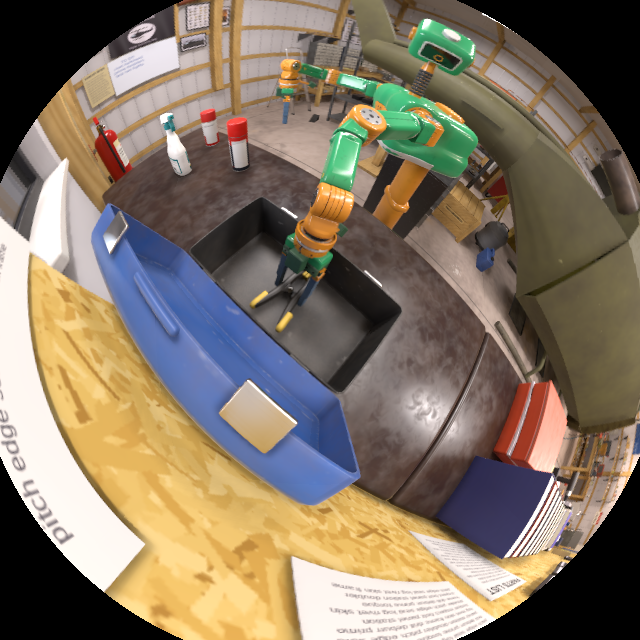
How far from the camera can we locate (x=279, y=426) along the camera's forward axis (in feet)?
0.363

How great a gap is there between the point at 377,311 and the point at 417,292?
19.0cm

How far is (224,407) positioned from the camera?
0.112 metres

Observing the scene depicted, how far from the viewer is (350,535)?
162 mm

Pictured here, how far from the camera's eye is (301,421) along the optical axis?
0.877 feet

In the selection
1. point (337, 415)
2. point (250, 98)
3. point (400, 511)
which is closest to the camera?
point (337, 415)

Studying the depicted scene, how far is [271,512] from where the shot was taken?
0.137 meters

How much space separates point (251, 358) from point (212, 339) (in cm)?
7.4

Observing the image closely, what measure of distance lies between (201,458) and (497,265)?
10.768ft

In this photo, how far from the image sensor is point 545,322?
1225 millimetres

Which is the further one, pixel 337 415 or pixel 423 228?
pixel 423 228

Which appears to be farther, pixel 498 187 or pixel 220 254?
pixel 498 187

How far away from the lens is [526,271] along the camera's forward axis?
49.26 inches

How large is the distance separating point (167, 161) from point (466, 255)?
8.998 feet

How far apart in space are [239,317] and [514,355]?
2.780 meters

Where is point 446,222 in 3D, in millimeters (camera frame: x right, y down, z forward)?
(1423, -1097, 1882)

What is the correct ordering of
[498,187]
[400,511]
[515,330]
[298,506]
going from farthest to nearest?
[498,187]
[515,330]
[400,511]
[298,506]

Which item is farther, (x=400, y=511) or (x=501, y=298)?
(x=501, y=298)

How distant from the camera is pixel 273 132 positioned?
2.031 m

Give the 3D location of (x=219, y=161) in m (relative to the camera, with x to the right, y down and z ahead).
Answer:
(-0.386, -0.609, 0.578)

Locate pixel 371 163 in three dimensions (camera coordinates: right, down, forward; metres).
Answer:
(0.636, -1.932, 2.031)

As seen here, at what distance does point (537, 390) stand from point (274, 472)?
890 millimetres

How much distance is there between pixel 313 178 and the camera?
23.93 inches
